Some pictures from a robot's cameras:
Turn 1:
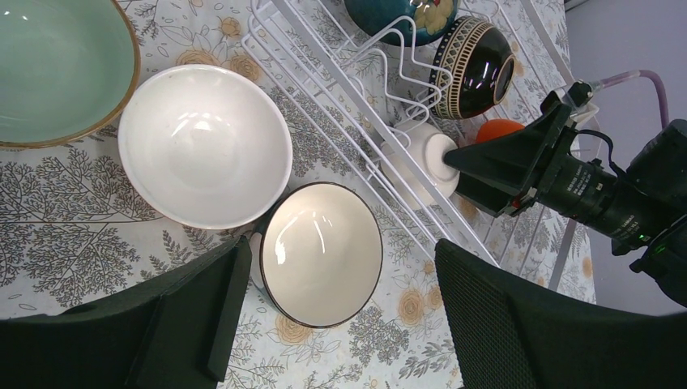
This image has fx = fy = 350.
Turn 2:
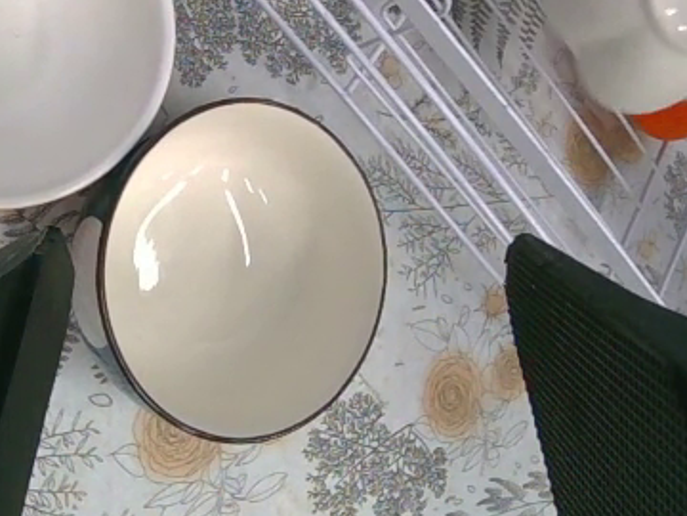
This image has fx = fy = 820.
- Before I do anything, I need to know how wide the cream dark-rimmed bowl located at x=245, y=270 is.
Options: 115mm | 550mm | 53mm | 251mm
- 115mm
